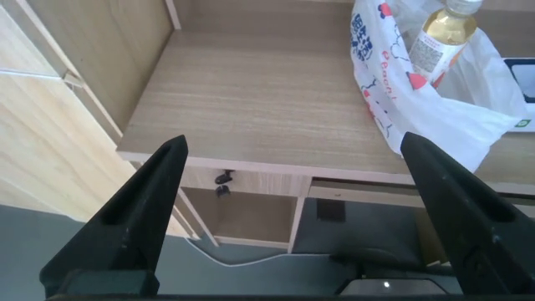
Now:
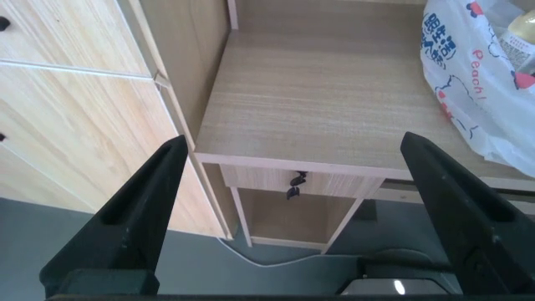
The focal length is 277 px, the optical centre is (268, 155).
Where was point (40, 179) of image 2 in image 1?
out of view
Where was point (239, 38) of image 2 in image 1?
[179, 38]
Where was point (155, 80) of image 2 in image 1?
[64, 79]
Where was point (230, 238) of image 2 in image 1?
[197, 238]
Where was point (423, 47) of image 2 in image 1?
[351, 47]
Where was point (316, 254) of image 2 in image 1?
[283, 253]
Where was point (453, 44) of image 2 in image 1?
[370, 45]
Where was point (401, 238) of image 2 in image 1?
[368, 237]
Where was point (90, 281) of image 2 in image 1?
on the gripper
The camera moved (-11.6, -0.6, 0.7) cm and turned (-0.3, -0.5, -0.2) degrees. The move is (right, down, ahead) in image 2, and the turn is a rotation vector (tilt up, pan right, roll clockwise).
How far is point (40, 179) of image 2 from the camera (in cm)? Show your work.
In image 1: out of view, so can't triangulate
Depth by eye ≈ 72.5 cm
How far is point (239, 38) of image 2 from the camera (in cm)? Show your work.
In image 1: (179, 38)
Lens distortion: small
Corrected for the turn = (179, 38) rotated by (0.3, 0.5, 0.2) degrees = (182, 36)
Shift in x = 182 − 239 = -57 px
Pixels from centre = 182 − 268 = -86 px
Depth = (focal length × move right − pixels from centre × move ahead) ÷ shift = (277 × (-11.6) − (-86) × 0.7) ÷ (-57) = (-3213.2 − (-60.2)) ÷ (-57) = -3153 ÷ (-57) = 55.3 cm
